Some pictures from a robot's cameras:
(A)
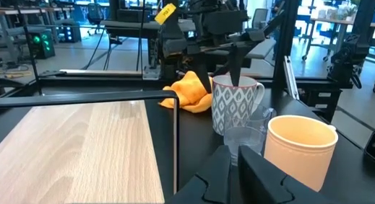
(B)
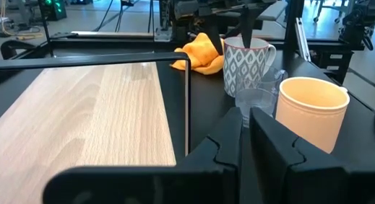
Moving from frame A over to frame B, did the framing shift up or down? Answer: down
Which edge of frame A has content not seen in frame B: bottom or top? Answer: top
